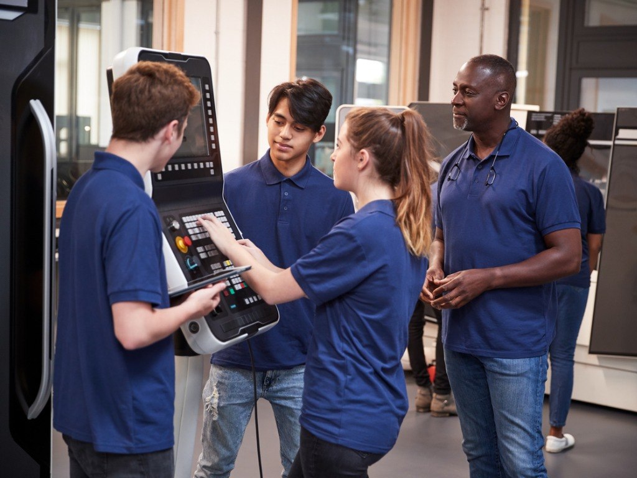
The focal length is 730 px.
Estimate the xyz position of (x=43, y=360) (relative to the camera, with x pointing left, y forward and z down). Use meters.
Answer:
(0.64, 1.70, 0.28)

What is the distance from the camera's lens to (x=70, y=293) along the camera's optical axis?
1.35 meters

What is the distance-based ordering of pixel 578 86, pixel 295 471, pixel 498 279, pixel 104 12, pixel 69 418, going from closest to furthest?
pixel 69 418
pixel 295 471
pixel 498 279
pixel 104 12
pixel 578 86

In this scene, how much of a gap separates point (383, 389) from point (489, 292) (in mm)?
591

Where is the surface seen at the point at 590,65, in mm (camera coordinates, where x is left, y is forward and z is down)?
(-2183, 5902, -1393)

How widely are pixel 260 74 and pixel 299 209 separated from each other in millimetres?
3416

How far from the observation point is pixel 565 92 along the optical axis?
6.02m

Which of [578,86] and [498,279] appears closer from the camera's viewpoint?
[498,279]

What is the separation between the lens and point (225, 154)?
5.14 metres

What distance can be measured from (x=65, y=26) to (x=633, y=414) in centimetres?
390

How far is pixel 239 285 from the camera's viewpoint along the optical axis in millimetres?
1689

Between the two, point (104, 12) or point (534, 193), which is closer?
point (534, 193)

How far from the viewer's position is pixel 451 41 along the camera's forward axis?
633cm

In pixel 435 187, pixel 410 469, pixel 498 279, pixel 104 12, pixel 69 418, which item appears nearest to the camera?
pixel 69 418

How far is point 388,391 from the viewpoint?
1572 mm

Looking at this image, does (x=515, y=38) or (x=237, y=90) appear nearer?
(x=237, y=90)

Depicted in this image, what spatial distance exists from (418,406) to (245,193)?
2377mm

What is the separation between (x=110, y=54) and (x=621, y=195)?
3087 millimetres

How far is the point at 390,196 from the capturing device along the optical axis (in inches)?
63.2

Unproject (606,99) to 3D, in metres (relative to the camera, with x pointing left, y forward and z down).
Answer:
(-2.32, 5.92, -1.13)

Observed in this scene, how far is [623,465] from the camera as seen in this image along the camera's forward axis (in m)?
3.34

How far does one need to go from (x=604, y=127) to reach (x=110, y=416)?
3791mm

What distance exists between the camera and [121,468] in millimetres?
1333
